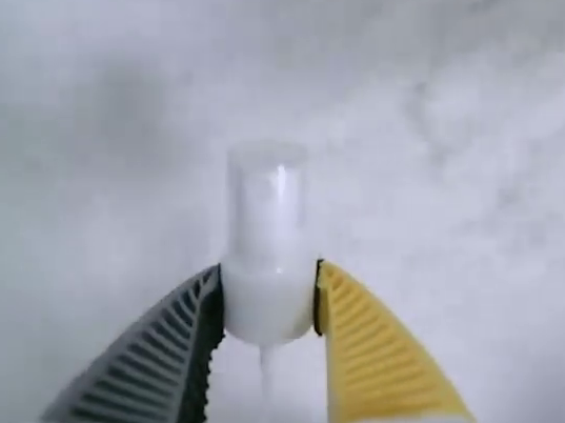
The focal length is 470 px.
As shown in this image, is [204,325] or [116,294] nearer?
[204,325]

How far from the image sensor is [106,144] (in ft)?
0.561

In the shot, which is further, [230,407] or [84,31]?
[230,407]

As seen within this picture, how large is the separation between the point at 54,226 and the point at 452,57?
0.519 ft

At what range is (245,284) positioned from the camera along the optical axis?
11.8 centimetres

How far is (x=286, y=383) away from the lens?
0.702ft

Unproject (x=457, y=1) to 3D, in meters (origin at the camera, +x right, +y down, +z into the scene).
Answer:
(0.055, -0.067, 0.151)

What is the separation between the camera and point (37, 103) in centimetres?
16.6

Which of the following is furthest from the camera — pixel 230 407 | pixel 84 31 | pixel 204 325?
pixel 230 407

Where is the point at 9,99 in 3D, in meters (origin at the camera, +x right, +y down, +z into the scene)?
(-0.095, -0.039, 0.165)

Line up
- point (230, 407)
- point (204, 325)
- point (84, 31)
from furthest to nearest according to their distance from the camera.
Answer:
point (230, 407) → point (84, 31) → point (204, 325)

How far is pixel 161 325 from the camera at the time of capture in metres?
0.104

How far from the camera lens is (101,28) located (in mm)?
156

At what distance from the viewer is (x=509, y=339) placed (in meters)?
0.202

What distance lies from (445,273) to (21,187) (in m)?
0.167

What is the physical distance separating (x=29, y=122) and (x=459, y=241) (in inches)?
6.48

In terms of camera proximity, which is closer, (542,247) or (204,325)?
(204,325)

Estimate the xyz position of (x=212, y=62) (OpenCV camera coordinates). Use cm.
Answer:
(-2.4, -5.0, 15.9)

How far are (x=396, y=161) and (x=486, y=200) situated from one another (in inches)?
1.49

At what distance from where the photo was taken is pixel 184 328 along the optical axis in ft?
0.342

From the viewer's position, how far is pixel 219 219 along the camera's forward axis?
18.2cm
